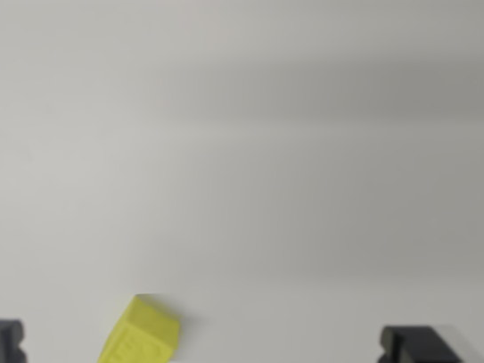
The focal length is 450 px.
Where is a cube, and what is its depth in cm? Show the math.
Location: (140, 347)
Edges: (113, 329), (168, 360)
Span in the image = √((168 − 113)² + (360 − 329)²) = 63 px
Real span ≈ 5.8 cm
Depth = focal length × real span / span in the image = 450 × 5.8 / 63 = 41.4 cm
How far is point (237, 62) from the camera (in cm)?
40.3
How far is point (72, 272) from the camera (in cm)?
44.9
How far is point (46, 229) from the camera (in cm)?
43.9
